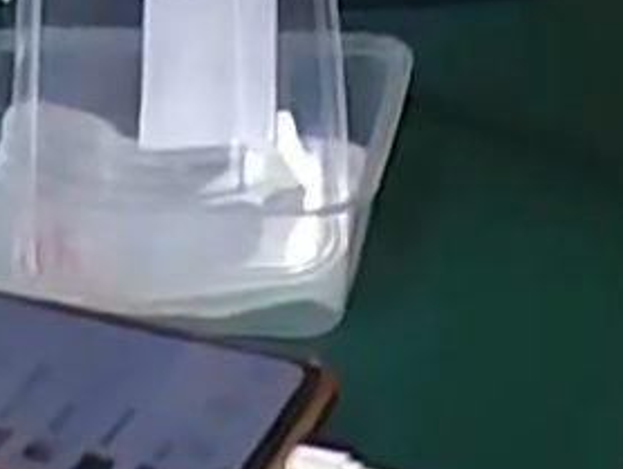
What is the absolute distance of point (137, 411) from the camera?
45.6 centimetres

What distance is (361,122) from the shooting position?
2.056ft

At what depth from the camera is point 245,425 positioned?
443 millimetres

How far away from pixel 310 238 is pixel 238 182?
60 mm

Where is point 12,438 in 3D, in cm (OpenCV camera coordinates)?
(-8.4, 5.7, 45.2)

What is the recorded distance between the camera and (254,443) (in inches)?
17.15

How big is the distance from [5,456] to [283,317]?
5.34 inches

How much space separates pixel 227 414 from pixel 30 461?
0.184 ft

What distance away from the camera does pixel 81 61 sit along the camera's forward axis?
637 mm

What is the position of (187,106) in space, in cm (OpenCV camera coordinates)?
(-4.5, -4.7, 58.4)

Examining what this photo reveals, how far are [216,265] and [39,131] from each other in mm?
106

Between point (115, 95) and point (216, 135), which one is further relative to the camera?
point (115, 95)

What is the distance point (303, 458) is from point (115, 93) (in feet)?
0.858

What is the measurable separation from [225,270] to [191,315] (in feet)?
0.064

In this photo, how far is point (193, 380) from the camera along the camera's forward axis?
1.537 feet

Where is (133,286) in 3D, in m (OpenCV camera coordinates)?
(-0.063, 0.018, 0.563)

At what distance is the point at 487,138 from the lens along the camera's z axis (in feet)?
2.155

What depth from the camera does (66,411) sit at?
1.508 feet

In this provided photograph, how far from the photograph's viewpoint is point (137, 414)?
0.456m
